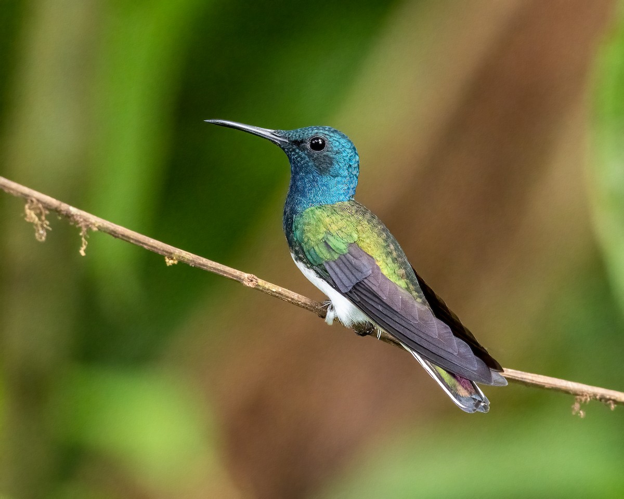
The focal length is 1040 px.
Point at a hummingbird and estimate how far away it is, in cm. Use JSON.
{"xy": [371, 264], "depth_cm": 26.9}
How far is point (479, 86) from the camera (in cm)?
36.6
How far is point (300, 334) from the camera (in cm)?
37.0
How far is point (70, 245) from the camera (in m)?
0.294
